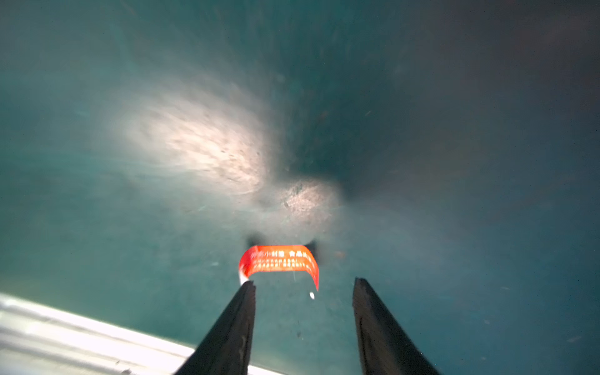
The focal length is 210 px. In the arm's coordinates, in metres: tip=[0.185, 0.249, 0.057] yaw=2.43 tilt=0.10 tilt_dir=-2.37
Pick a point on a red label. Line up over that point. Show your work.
Red label: at (279, 261)
Where the gripper would land: (301, 235)
Error right in the image ≈ -0.014 m
Error up in the image ≈ -0.019 m
Image right, in the arm's axes = (cos(yaw), sin(yaw)) = (cos(2.43), sin(2.43)) = (-0.757, 0.653)
Image up, in the arm's axes = (-sin(yaw), cos(yaw)) = (-0.653, -0.757)
Move = error right × image right + error up × image up = -0.014 × (-0.757, 0.653) + (-0.019) × (-0.653, -0.757) = (0.023, 0.005) m
New position = tip + move = (0.185, 0.249) + (0.023, 0.005) = (0.208, 0.254) m
Distance to move = √(0.023² + 0.005²) = 0.024 m
Lined up before the move (within 0.02 m)? 0.024 ≥ 0.02, so no
